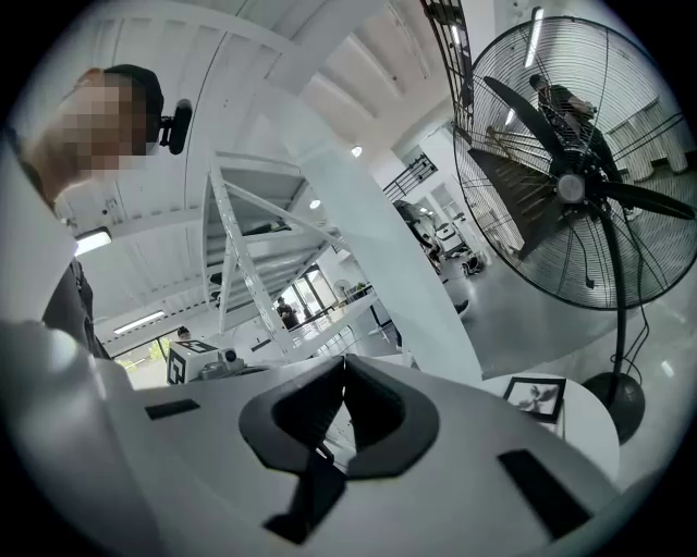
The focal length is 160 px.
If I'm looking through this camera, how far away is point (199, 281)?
110.7 inches
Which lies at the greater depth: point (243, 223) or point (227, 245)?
point (243, 223)
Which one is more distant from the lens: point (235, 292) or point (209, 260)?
point (209, 260)
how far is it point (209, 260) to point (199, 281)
108.5 inches
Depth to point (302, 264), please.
47.7 inches
